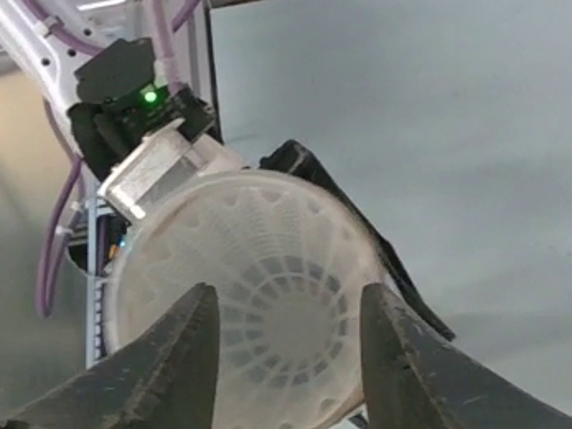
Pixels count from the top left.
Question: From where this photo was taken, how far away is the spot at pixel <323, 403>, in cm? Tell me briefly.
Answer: Approximately 17.4 centimeters.

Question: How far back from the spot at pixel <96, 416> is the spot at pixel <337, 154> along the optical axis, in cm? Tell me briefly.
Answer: 61.0 centimeters.

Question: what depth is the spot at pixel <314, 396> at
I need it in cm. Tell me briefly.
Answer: 17.6 centimeters.

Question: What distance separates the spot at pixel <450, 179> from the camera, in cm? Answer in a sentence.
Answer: It's roughly 66.2 centimeters from the lens.

